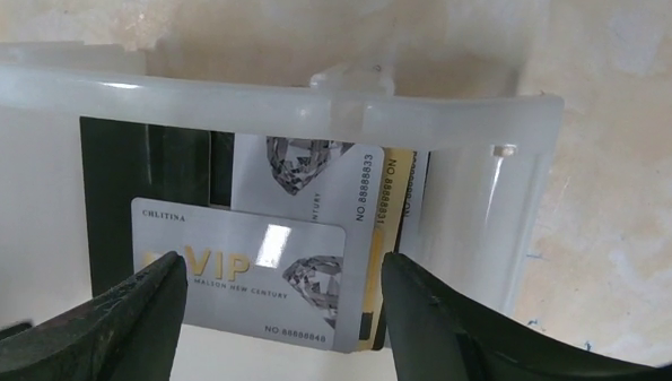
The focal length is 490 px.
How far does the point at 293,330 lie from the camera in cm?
19.8

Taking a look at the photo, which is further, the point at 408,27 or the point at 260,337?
the point at 260,337

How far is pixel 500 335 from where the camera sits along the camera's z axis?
0.281ft

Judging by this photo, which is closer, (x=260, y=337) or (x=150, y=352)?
(x=150, y=352)

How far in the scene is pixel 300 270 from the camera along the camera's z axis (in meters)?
0.188

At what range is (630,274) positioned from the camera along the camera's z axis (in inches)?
7.38

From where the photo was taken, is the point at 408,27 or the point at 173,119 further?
the point at 408,27

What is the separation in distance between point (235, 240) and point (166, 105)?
8.9cm

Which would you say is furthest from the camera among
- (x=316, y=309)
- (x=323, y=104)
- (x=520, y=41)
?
(x=316, y=309)

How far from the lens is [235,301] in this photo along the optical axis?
0.643 feet

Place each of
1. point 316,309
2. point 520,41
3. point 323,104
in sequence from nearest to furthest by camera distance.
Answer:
point 323,104 < point 520,41 < point 316,309

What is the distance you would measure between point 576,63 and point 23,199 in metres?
0.191

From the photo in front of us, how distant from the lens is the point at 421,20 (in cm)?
16.9

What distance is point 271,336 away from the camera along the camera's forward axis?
7.87 inches

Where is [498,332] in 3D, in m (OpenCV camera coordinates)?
(0.028, 0.025, 0.087)

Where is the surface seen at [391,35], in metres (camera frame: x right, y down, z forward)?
(0.019, -0.054, 0.172)

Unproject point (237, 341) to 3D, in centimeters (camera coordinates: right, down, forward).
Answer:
(-4.5, 6.8, 21.7)

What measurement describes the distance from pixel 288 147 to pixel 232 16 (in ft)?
0.172

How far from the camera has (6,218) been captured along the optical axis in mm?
151

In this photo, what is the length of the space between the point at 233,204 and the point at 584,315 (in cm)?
14.2

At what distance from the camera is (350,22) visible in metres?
0.172

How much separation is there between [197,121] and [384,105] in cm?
4.2

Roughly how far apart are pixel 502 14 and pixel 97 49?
14.4 cm
